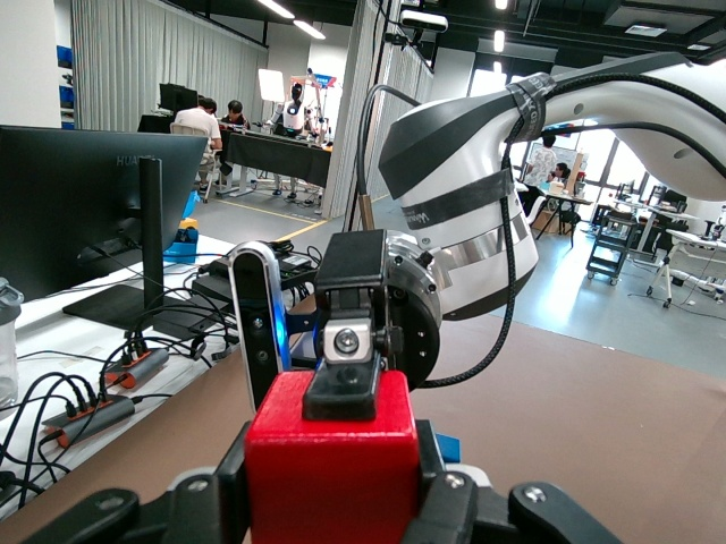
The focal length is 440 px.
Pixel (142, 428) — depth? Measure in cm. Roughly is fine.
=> 64
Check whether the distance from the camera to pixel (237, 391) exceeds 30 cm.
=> yes
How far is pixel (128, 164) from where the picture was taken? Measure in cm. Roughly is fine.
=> 88
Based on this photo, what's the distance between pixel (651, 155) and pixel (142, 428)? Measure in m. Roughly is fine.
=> 0.72
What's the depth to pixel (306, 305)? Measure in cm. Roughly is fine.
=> 118
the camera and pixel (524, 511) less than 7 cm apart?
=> no
